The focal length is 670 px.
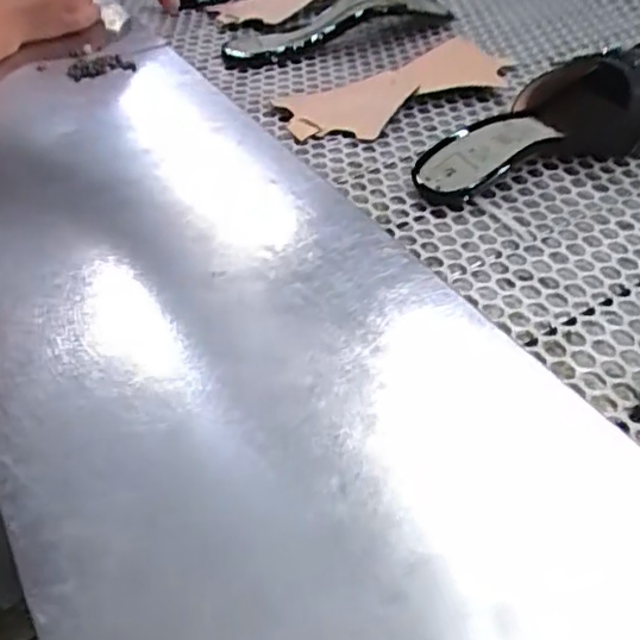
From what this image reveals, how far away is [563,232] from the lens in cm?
43.2

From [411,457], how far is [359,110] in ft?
1.123

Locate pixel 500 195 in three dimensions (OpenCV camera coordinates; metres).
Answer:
(0.125, -0.086, 0.468)

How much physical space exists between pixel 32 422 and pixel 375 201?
0.265m

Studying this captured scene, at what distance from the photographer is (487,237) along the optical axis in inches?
17.16

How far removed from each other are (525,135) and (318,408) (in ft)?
0.898

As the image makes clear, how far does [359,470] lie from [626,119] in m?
0.320

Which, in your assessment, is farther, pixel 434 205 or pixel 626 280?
pixel 434 205

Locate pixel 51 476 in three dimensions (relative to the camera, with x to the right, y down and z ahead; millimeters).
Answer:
(-120, 70, 300)

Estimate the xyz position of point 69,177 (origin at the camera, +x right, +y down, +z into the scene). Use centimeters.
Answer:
(-18.1, -10.3, 48.6)

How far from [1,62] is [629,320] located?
24.25 inches

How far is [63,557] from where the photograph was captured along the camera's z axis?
0.269m

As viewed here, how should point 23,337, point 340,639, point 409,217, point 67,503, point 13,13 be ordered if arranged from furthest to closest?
point 13,13 > point 409,217 > point 23,337 > point 67,503 > point 340,639

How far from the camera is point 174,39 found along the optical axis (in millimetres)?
704

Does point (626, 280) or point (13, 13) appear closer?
point (626, 280)

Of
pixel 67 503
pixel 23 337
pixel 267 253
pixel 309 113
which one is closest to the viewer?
pixel 67 503

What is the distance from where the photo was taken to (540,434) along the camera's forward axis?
31.7 cm

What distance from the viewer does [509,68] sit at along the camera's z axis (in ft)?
1.942

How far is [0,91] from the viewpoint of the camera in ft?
2.003

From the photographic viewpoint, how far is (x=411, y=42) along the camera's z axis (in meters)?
0.680

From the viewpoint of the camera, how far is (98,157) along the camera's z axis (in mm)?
498

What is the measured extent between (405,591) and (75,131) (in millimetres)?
440

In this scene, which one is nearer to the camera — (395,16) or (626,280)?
(626,280)
